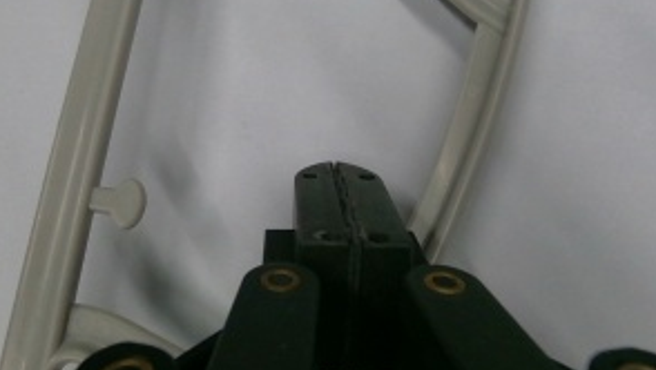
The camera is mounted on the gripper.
Q1. I'm wondering how far the small peg at (x=119, y=201) is from the spot at pixel (x=340, y=117). Give it in mm. Leave out the unit.
A1. 56

Q2. Of the spot at pixel (x=148, y=32) and the small peg at (x=119, y=201), which sits deeper in the scene?
A2. spot at pixel (x=148, y=32)

Q3. How far does the spot at pixel (x=18, y=50) lie from the point of view of this shot? Give it in mm. Leave out the unit.
A3. 129

Q4. How long would a straight line from the spot at pixel (x=27, y=43) to the spot at pixel (x=101, y=339) be? Give it in mm. Leave out the unit.
A4. 91

